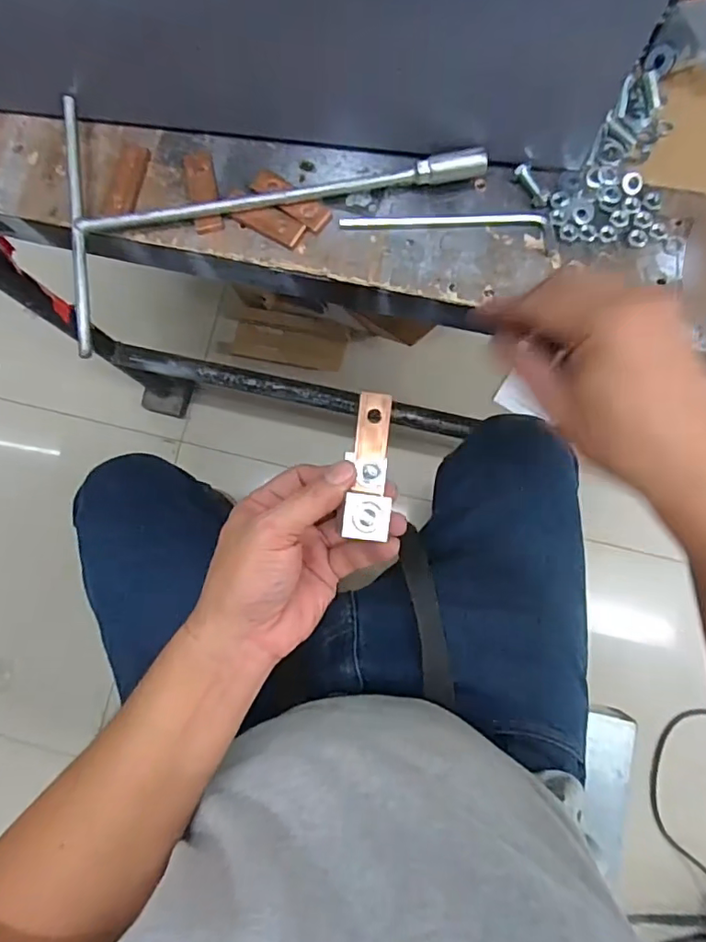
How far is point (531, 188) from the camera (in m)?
0.373
